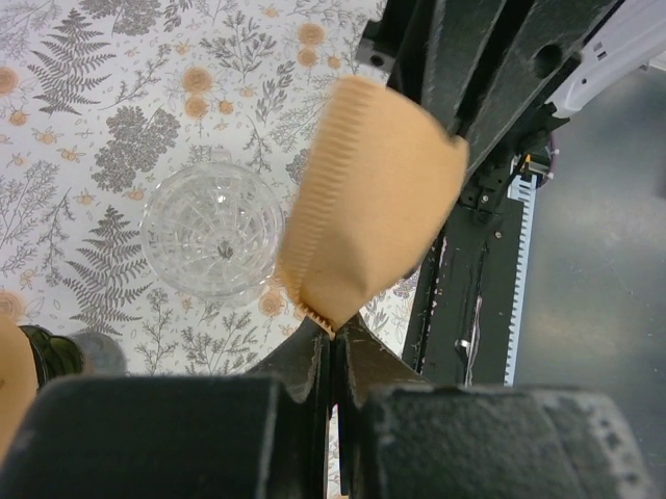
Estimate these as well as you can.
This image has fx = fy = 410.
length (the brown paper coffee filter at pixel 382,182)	6 cm.
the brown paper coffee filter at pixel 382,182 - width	4 cm.
